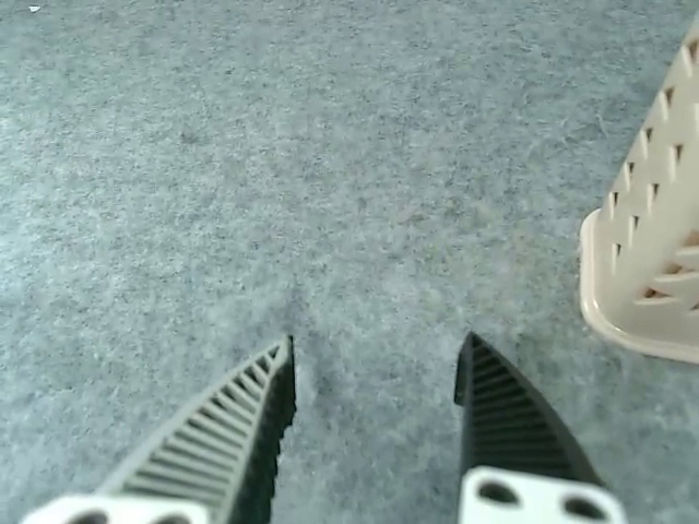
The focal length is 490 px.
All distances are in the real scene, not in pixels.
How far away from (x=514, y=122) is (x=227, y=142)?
0.16 m

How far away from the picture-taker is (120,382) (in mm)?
201

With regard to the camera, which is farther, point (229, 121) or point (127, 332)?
point (229, 121)

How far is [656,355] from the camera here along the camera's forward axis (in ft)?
0.61

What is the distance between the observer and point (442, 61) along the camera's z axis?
1.011 ft

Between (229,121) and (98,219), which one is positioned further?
(229,121)

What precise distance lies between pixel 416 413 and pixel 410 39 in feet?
0.82

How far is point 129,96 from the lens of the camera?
0.31 metres

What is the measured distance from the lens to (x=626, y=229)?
0.573ft

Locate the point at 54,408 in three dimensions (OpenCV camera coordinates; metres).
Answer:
(-0.117, 0.058, 0.197)

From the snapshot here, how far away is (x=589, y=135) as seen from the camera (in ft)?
0.85

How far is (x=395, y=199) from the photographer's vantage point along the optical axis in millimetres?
244

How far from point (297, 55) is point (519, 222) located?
19.0cm

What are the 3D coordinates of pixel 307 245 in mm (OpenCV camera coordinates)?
(-19, -9, 233)

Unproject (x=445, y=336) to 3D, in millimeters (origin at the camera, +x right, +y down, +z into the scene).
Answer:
(39, 30, 199)

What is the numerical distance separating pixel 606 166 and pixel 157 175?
9.15 inches

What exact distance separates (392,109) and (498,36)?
9.8 centimetres

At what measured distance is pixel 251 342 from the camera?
0.673 feet

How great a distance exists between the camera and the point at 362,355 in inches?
7.78

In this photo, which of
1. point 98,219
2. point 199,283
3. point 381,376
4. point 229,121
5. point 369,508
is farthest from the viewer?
point 229,121

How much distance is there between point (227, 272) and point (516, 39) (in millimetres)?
236

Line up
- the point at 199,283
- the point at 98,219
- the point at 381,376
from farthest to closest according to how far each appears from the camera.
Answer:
1. the point at 98,219
2. the point at 199,283
3. the point at 381,376
